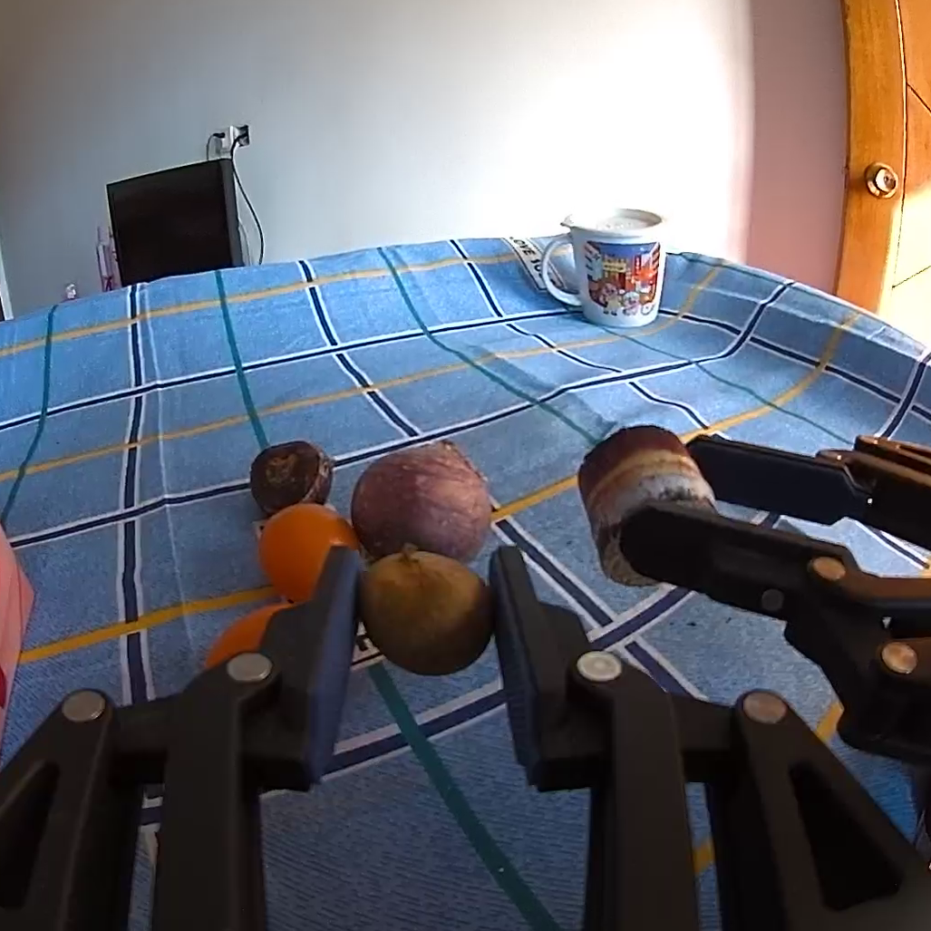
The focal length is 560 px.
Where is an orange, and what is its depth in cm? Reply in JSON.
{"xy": [295, 540], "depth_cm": 18.5}
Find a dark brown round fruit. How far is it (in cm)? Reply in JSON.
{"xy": [295, 471], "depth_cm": 23.3}
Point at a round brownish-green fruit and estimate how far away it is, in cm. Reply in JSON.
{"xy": [427, 610], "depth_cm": 10.4}
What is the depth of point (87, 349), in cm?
38.0
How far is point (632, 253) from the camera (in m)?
0.437
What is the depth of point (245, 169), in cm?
163.3
